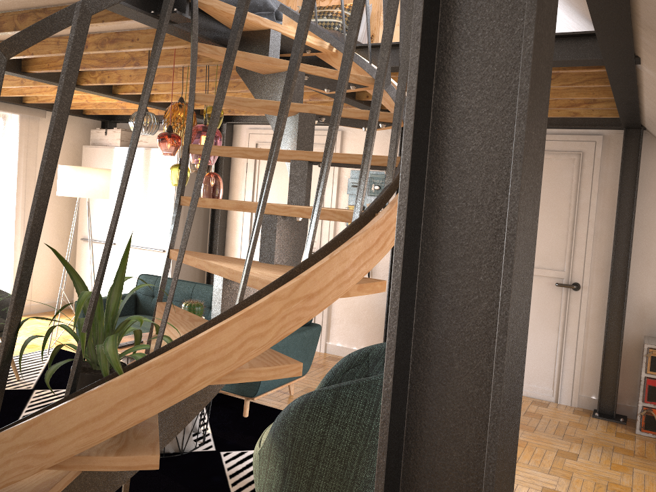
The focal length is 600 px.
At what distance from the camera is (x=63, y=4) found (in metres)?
3.06

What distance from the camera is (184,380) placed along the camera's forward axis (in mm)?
1615

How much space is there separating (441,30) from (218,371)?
3.90 ft

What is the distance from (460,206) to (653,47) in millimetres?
2169

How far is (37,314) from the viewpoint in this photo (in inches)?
277

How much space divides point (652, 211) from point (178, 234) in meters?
4.60

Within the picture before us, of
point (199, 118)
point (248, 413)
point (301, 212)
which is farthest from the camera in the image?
point (199, 118)

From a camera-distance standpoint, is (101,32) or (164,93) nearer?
(101,32)

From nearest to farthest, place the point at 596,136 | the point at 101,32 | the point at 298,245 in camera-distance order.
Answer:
the point at 298,245, the point at 101,32, the point at 596,136

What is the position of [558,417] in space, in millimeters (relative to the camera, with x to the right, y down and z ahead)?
(1850, 1368, 4840)

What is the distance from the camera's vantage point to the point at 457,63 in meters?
0.71

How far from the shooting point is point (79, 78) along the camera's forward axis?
4.91 meters

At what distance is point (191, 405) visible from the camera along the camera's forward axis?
2.13 metres

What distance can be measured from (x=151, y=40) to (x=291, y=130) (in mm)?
1163

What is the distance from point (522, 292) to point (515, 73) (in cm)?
25

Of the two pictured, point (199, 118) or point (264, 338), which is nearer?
point (264, 338)

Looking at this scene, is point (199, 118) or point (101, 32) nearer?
point (101, 32)

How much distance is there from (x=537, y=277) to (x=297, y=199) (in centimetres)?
341

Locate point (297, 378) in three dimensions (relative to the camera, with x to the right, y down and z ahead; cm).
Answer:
(-24, 104, 478)

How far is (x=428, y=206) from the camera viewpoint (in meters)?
0.74

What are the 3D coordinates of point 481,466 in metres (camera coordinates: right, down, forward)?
(0.18, 0.26, 0.72)

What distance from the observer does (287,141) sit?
2.87 metres

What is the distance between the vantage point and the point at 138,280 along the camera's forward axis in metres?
5.57
